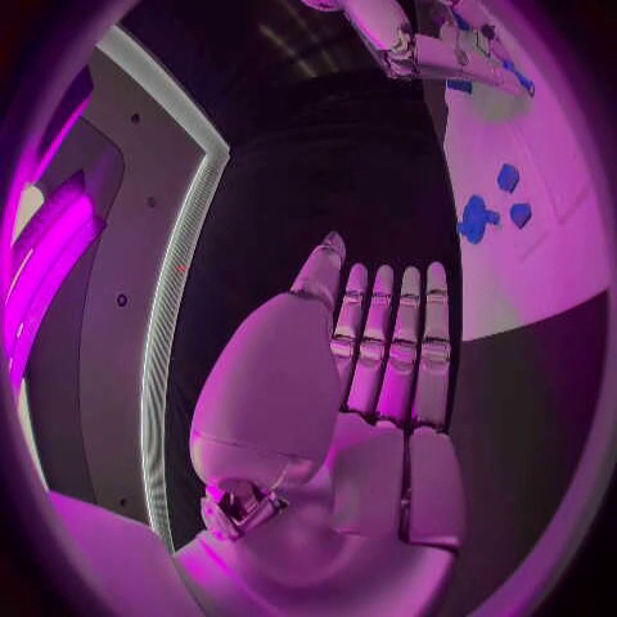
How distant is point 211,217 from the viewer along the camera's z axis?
3.889 ft

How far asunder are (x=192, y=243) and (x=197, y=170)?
54.2 cm

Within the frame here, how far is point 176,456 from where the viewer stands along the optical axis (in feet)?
2.534

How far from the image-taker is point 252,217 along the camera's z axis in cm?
90.4

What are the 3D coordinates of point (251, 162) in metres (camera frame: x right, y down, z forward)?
(-0.440, -0.880, 1.094)

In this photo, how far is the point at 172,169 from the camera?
94.1 cm

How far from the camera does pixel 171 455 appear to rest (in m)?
0.789

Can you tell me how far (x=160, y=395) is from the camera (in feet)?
3.073

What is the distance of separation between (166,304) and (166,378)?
1.483 ft

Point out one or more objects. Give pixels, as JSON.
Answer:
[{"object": "board", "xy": [554, 269]}]

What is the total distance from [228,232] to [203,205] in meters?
0.585

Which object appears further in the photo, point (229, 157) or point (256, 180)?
point (229, 157)

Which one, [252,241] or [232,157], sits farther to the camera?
[232,157]

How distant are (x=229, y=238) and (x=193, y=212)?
60.9 centimetres

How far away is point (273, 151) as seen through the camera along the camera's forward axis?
3.231 feet

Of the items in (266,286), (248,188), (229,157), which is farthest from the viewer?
(229,157)

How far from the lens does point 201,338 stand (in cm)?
89.0

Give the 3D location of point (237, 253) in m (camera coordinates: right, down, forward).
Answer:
(-0.401, -0.239, 0.897)
